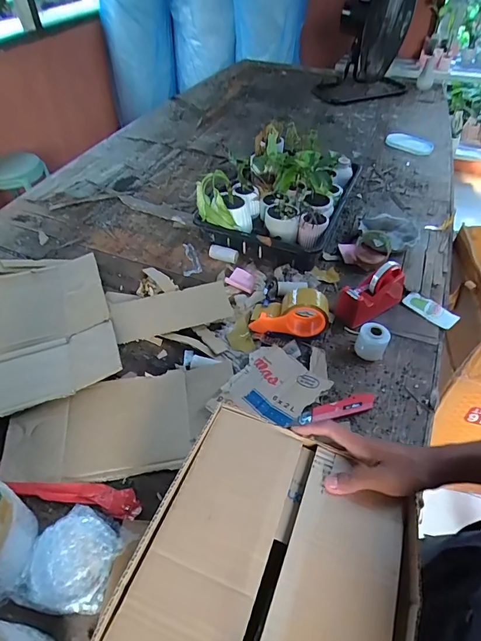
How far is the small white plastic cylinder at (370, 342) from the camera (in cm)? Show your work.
Edges: (379, 324), (363, 360)
True size ≈ 7.9 cm
Size in pixels = √((379 − 363)² + (360 − 324)²) = 39 px
Focal length ≈ 400 px
Depth = focal length × true size ÷ size in pixels = 400 × 7.9 ÷ 39 = 81.0 cm
